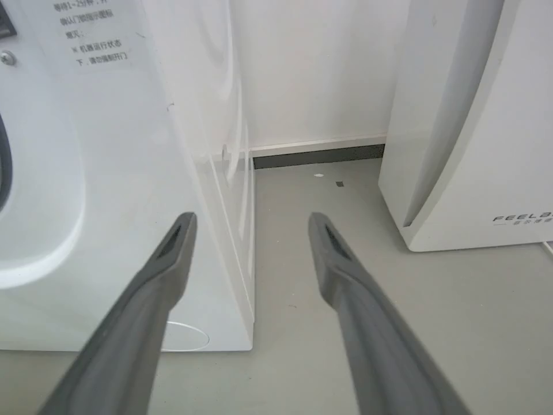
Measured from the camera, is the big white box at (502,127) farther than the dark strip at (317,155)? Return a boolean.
False

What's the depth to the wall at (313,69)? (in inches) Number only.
25.7

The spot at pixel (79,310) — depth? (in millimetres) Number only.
333

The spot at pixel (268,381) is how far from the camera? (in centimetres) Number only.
42.5

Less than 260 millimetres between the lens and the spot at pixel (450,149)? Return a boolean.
False

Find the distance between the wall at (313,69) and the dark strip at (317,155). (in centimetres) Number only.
23.5

